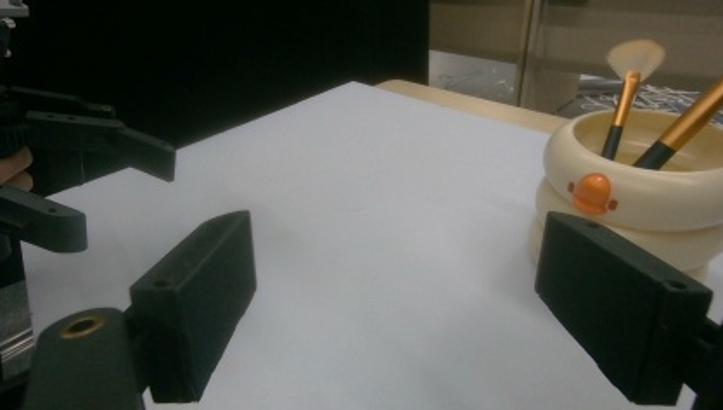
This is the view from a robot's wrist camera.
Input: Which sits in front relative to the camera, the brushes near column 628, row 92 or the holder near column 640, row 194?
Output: the holder
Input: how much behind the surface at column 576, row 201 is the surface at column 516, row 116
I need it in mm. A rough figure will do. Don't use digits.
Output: three hundred fourteen millimetres
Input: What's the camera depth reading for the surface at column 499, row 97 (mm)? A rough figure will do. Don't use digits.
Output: one thousand nine hundred twelve millimetres
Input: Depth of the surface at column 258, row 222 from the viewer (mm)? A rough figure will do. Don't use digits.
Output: three hundred fifty-three millimetres
